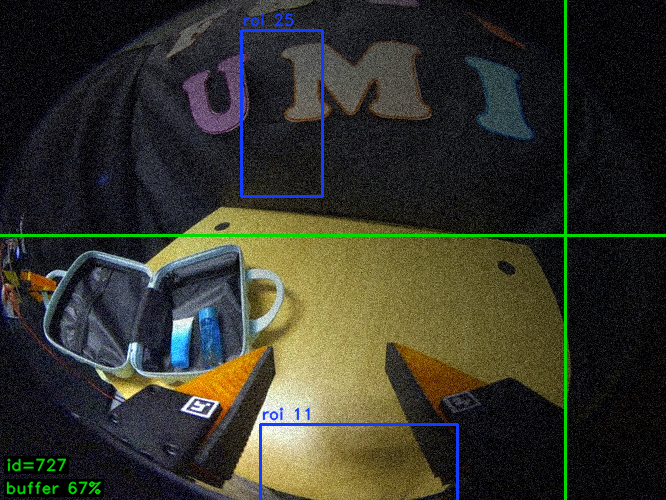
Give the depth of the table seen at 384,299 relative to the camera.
407 mm.
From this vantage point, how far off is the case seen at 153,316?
307 mm.
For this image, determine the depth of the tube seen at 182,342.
296 mm.
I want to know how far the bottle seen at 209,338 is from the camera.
306 mm.
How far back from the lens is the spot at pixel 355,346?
328 mm.
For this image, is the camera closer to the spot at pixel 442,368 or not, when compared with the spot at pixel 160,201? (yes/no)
Yes.
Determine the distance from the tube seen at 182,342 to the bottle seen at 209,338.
65 mm.
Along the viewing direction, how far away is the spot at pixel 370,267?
485 mm.
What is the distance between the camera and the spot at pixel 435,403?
66 mm.
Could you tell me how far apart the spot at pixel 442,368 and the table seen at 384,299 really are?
314 mm.
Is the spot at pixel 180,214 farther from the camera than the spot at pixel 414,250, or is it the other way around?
The spot at pixel 180,214.
